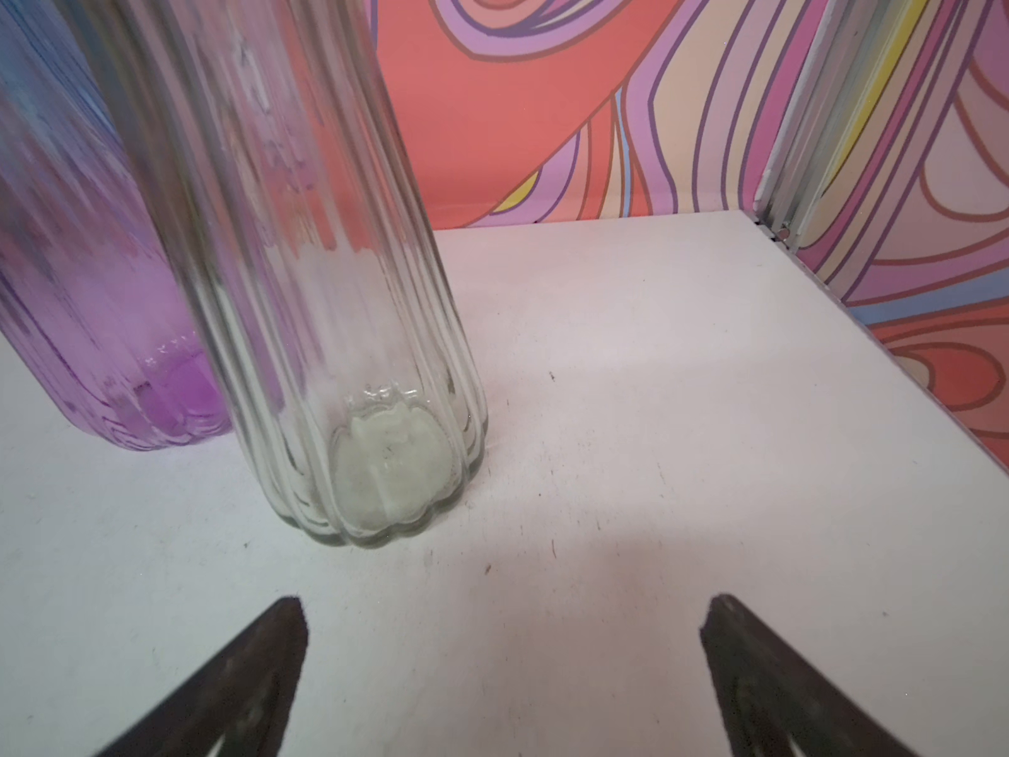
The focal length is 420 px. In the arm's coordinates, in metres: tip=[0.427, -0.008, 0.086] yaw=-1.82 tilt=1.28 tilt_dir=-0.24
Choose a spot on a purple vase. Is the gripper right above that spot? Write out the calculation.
Purple vase: pixel (34, 211)
Where the gripper would land: (506, 704)
Offset right in the image ≈ -0.158 m
Offset up in the image ≈ 0.111 m
Image right, in the arm's axes = (cos(yaw), sin(yaw)) = (cos(-1.82), sin(-1.82)) = (-0.247, -0.969)
Image up, in the arm's axes = (-sin(yaw), cos(yaw)) = (0.969, -0.247)
Move = offset right * image right + offset up * image up = -0.158 * (-0.247, -0.969) + 0.111 * (0.969, -0.247) = (0.147, 0.126) m
Target = tip + move = (0.427, -0.008) + (0.147, 0.126) = (0.574, 0.118) m
Length of the move = sqrt(0.147^2 + 0.126^2) = 0.194 m
Lined up (within 0.02 m)? 0.194 >= 0.02, so no
